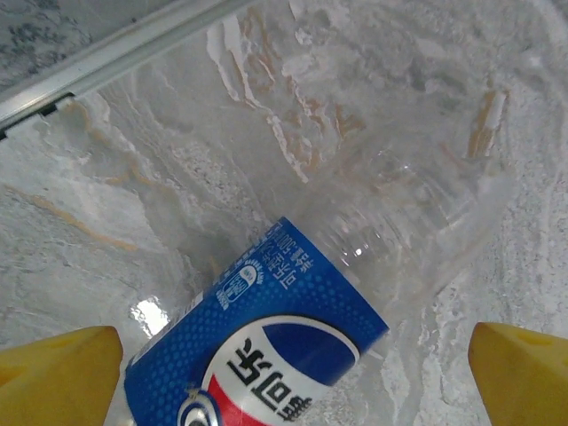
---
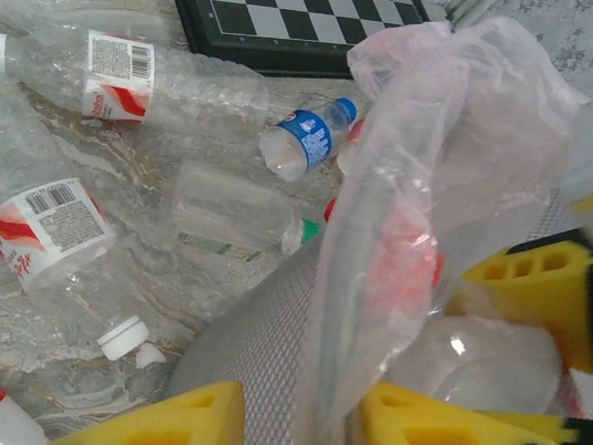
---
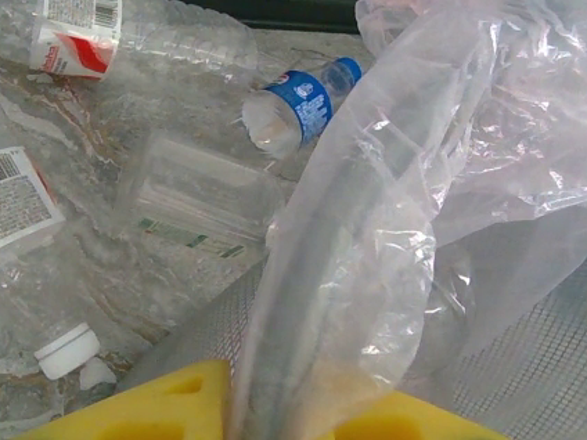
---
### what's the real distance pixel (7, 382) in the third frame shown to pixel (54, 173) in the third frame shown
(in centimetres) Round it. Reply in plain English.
My estimate is 13 cm.

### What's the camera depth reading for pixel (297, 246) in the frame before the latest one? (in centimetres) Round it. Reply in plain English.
Its depth is about 38 cm.

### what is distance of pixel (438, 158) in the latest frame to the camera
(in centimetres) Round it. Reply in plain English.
About 9 cm.

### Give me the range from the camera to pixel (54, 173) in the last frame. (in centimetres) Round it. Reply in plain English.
It's about 35 cm away.

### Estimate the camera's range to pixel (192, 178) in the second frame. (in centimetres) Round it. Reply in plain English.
Depth: 34 cm.

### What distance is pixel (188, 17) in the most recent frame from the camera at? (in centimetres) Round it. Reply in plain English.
It's roughly 37 cm from the lens.

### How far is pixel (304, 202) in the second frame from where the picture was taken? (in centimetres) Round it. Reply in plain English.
Looks like 45 cm.

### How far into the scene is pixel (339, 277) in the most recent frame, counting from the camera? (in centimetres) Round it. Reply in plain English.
Close to 8 cm.

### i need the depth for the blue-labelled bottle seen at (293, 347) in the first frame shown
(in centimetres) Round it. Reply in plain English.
The camera is 9 cm from the blue-labelled bottle seen at (293, 347) in the first frame shown.

